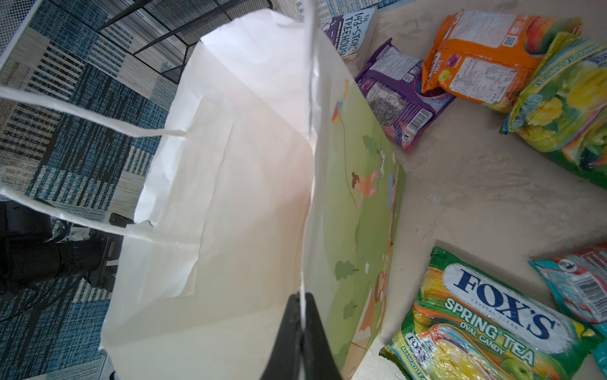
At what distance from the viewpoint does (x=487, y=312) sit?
215 millimetres

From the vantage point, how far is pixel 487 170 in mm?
271

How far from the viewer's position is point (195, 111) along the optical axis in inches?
6.30

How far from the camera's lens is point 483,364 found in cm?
20.5

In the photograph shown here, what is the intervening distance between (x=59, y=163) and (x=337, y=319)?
0.70 m

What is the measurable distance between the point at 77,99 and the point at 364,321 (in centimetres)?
74.8

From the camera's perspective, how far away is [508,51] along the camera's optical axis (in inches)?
10.61

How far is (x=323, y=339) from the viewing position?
0.07 m

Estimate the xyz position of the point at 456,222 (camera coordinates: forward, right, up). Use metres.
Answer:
(0.272, 0.199, -0.042)

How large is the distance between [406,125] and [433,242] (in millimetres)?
156

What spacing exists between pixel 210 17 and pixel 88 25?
0.30 m

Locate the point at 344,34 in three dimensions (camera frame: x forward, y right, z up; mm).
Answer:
(419, 88, 282)

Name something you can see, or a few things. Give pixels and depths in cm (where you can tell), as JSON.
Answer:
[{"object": "purple packet", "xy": [397, 95], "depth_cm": 32.3}, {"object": "yellow-green packet", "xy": [565, 105]}, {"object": "teal packet", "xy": [578, 282]}]

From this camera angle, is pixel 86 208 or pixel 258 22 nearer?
pixel 258 22

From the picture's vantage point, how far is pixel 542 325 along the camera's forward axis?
0.20 m

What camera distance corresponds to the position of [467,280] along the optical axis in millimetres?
233

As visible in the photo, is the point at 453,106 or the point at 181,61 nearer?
the point at 453,106

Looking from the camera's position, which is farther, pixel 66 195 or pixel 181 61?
pixel 181 61
